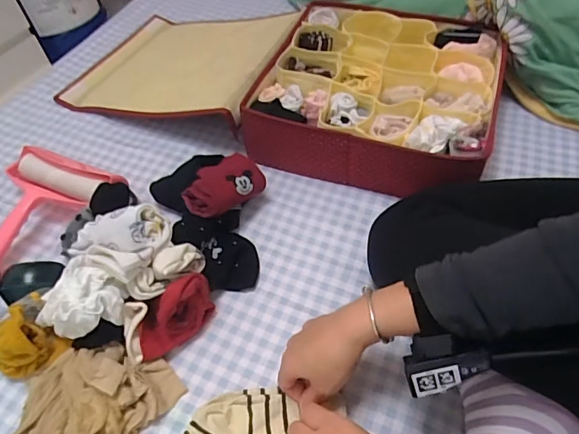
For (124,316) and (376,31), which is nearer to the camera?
(124,316)

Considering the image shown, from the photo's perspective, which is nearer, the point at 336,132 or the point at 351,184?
the point at 336,132

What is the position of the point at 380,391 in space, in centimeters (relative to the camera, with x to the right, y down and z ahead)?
(9.7, 18.4, 47.7)

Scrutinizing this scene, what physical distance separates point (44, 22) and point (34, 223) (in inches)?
50.75

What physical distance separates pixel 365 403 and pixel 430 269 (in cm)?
17.4

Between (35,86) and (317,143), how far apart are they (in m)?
0.58

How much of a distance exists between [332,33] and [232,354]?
54.7 centimetres

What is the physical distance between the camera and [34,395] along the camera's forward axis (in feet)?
1.55

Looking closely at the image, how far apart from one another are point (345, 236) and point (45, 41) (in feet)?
5.23

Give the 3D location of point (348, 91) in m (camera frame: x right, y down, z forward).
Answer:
(0.088, -0.187, 0.646)

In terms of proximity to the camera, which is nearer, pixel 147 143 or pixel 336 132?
pixel 336 132

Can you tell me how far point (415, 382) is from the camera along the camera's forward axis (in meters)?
0.36

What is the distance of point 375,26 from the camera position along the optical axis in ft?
2.54

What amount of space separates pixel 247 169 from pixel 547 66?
0.49 m

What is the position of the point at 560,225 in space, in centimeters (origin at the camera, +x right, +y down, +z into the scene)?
(21.4, 0.6, 34.2)

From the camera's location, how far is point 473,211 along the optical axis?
46.9 centimetres

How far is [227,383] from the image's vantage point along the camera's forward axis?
487 millimetres

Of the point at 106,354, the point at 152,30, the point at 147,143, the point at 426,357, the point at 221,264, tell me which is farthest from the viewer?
the point at 152,30

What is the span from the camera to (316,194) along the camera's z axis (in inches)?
25.30

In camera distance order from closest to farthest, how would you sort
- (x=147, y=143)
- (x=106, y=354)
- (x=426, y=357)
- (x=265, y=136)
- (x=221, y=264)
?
(x=426, y=357)
(x=106, y=354)
(x=221, y=264)
(x=265, y=136)
(x=147, y=143)

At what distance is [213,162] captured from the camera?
661 millimetres

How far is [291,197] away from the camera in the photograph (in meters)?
0.64

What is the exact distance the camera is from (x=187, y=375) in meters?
0.49
